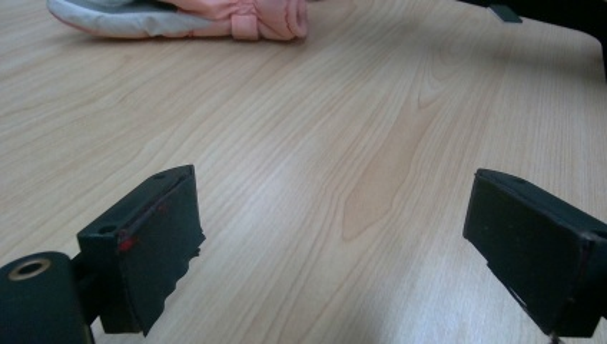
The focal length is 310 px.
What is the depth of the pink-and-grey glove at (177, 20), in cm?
24.5
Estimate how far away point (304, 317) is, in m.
0.127
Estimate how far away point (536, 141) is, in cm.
21.1
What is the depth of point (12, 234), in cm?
14.4
